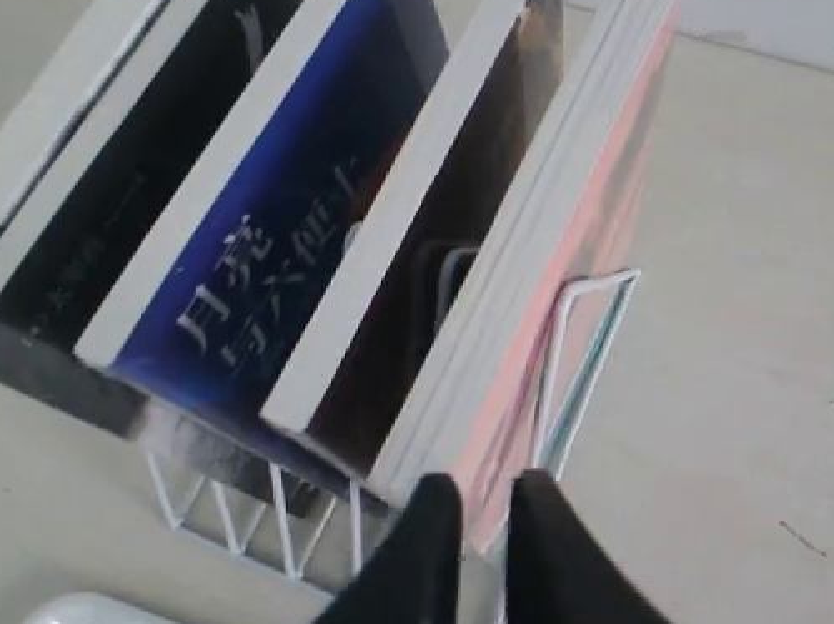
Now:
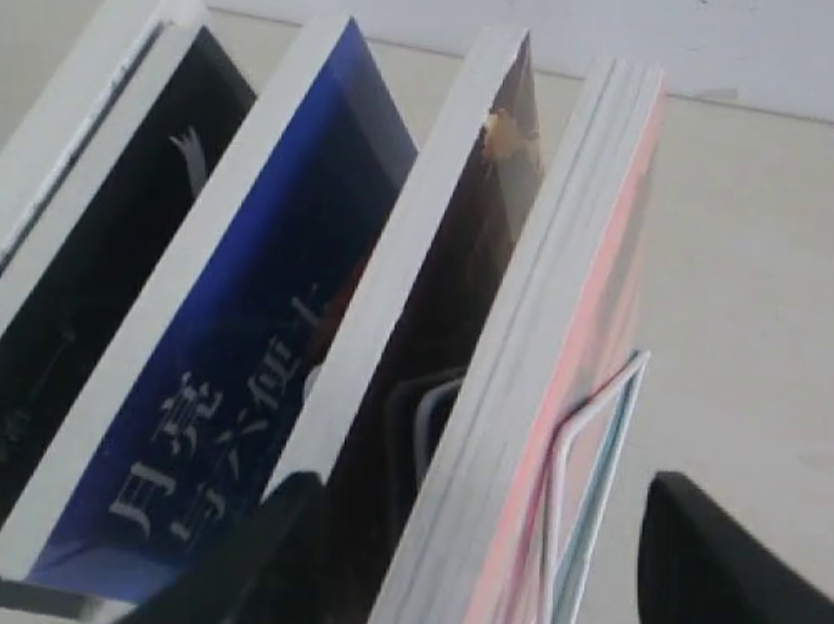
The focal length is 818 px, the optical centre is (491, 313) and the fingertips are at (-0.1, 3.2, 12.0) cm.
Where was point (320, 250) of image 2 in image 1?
[360, 129]
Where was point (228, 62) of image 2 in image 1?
out of view
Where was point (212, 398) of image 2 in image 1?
[264, 242]
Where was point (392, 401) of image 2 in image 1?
[419, 260]
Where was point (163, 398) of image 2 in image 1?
[226, 233]
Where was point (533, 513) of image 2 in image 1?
[535, 358]
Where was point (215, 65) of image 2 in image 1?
out of view
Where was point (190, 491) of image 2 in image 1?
[240, 322]
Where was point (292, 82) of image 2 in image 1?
out of view
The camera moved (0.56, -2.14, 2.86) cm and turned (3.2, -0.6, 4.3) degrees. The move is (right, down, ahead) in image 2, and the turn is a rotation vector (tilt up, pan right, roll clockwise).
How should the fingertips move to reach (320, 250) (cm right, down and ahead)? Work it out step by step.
In image 1: (360, 129)
Lens distortion: small
Without the rotation = (360, 129) rotated by (-3.2, 0.6, -4.3) degrees = (359, 187)
Shift in y = 187 - 250 = -63 px
Pixels from centre = 187 - 313 = -126 px
Depth = (focal length × move down - pixels from centre × move ahead) / shift = (818 × (-2.14) - (-126) × 2.86) / (-63) = (-1750.52 - (-360.36)) / (-63) = -1390.16 / (-63) = 22.1 cm
Right of the camera = (x - centre x) × depth / focal length = (320 - 491) × 22.1 / 818 = -4.6 cm
Down from the camera = (y - centre y) × depth / focal length = (250 - 313) × 22.1 / 818 = -1.7 cm
Offset = (right, down, depth) - fingertips = (-4.6, -1.7, 22.1) - (-0.1, 3.2, 12.0) = (-4.5, -4.9, 10.1) cm
Between the fingers? no
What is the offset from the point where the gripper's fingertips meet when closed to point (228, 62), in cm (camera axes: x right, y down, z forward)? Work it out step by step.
In image 1: out of view, so can't triangulate
Estimated depth ≈ 21.6 cm
Right of the camera = (x - centre x) × depth / focal length = (228 - 491) × 21.6 / 818 = -6.9 cm
Down from the camera = (y - centre y) × depth / focal length = (62 - 313) × 21.6 / 818 = -6.6 cm
Offset = (right, down, depth) - fingertips = (-6.9, -6.6, 21.6) - (-0.1, 3.2, 12.0) = (-6.8, -9.8, 9.6) cm
Between the fingers? no
